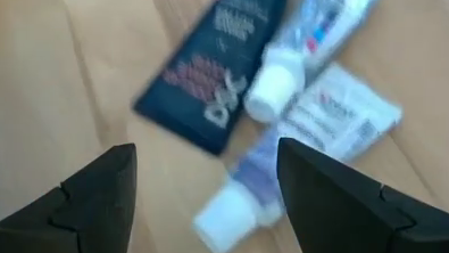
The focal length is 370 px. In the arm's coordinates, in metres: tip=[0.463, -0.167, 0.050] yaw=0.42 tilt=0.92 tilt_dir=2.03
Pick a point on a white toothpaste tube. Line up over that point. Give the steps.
White toothpaste tube: pixel (329, 16)
Where the gripper would land: (203, 198)
Error right in the picture ≈ 0.060 m
Error up in the picture ≈ 0.074 m
Picture right, in the arm's axes = (cos(yaw), sin(yaw)) = (cos(0.42), sin(0.42)) = (0.913, 0.408)
Picture up, in the arm's axes = (-sin(yaw), cos(yaw)) = (-0.408, 0.913)
Move = error right × picture right + error up × picture up = 0.060 × (0.913, 0.408) + 0.074 × (-0.408, 0.913) = (0.025, 0.092) m
Target = tip + move = (0.463, -0.167) + (0.025, 0.092) = (0.488, -0.075) m
Length of the move = √(0.025² + 0.092²) = 0.095 m
Lined up already (within 0.02 m)? 0.095 ≥ 0.02, so no
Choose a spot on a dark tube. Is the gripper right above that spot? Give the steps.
Dark tube: pixel (189, 100)
Where the gripper would land: (203, 198)
Error right in the picture ≈ -0.004 m
Error up in the picture ≈ 0.041 m
Picture right, in the arm's axes = (cos(yaw), sin(yaw)) = (cos(0.42), sin(0.42)) = (0.913, 0.408)
Picture up, in the arm's axes = (-sin(yaw), cos(yaw)) = (-0.408, 0.913)
Move = error right × picture right + error up × picture up = -0.004 × (0.913, 0.408) + 0.041 × (-0.408, 0.913) = (-0.020, 0.036) m
Target = tip + move = (0.463, -0.167) + (-0.020, 0.036) = (0.443, -0.131) m
Length of the move = √((-0.020)² + 0.036²) = 0.041 m
Lined up (within 0.02 m)? 0.041 ≥ 0.02, so no
